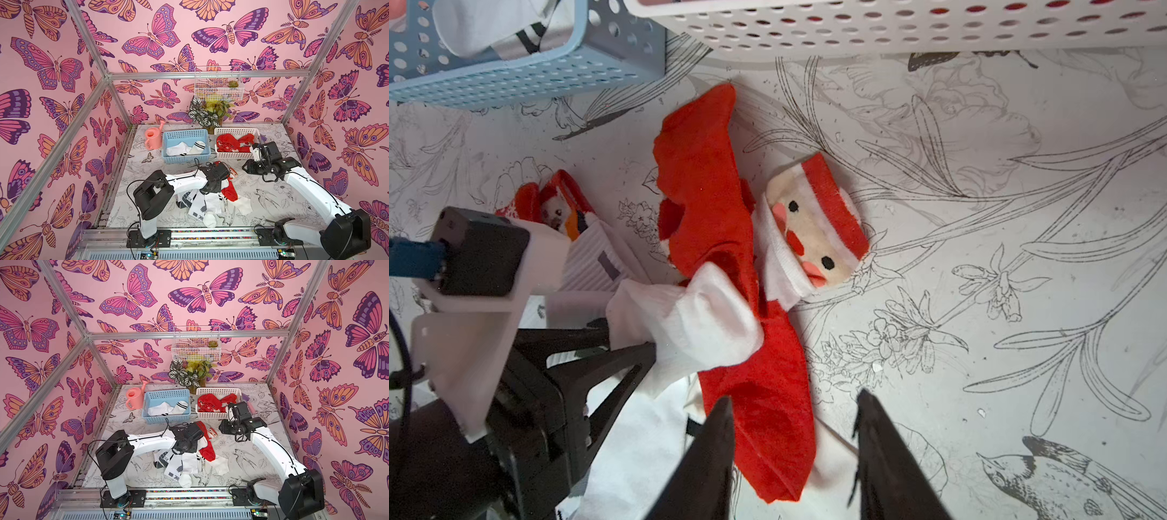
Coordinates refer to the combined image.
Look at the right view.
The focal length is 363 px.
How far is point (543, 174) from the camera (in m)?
0.346
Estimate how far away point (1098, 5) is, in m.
0.142
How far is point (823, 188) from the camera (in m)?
0.224
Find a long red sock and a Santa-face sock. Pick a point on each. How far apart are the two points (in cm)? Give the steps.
Long red sock: at (705, 184), depth ~ 22.2 cm
Santa-face sock: at (818, 230), depth ~ 21.5 cm
Gap in the image plane ~ 7.2 cm
Depth gap = 22.2 - 21.5 = 0.7 cm
Total distance = sqrt(gap in the image plane**2 + depth gap**2) = sqrt(7.2**2 + 0.7**2) = 7.2 cm
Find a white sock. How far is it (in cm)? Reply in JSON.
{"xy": [700, 321], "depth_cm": 22.2}
